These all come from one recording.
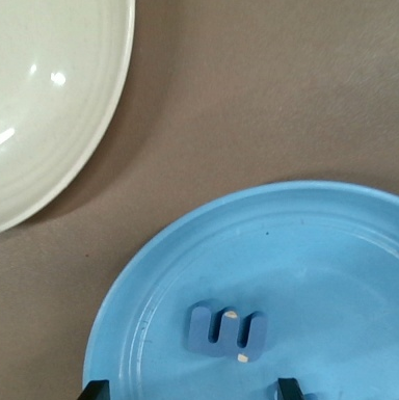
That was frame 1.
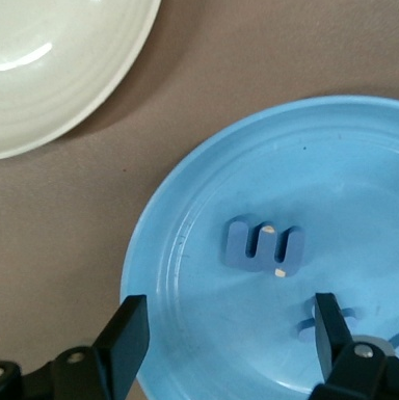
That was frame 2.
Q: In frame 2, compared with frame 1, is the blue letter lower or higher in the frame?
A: Higher.
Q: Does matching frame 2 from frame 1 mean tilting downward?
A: Yes.
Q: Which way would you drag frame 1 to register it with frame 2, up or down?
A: Up.
